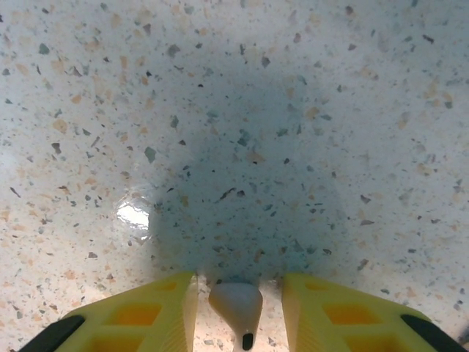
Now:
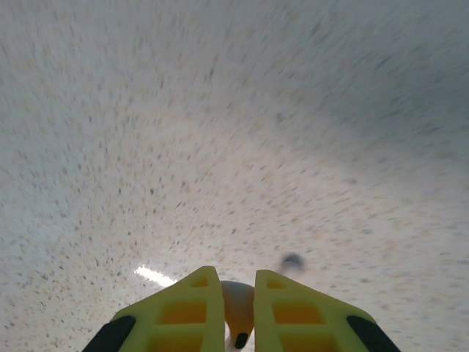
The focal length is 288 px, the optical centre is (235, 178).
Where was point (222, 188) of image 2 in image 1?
[354, 158]
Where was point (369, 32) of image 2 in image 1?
out of view
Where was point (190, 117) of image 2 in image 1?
out of view
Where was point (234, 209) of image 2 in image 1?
[377, 215]
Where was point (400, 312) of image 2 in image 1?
out of view
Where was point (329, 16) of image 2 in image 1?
out of view
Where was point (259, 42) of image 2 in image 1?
out of view
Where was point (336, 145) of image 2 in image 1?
out of view
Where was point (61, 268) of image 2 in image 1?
out of view
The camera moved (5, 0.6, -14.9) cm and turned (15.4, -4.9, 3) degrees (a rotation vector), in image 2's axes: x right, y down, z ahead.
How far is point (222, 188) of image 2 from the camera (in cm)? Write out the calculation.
Same point in image 1: (354, 158)
Lens distortion: small
With the camera's turn undone = (354, 158) rotated by (-15.4, 4.9, -3) degrees = (387, 230)
Parallax in x = 387 - 222 = 165 px
Pixels from centre = 387 - 235 = 152 px
Depth = (focal length · move right - pixels from centre · move ahead) / parallax = (288 · 5 - 152 · (-14.9)) / 165 = (1440 - (-2264.8)) / 165 = 3704.8 / 165 = 22.5 cm
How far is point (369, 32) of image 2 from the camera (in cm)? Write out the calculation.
Same point in image 1: out of view, so can't triangulate
Depth ≈ 21.0 cm
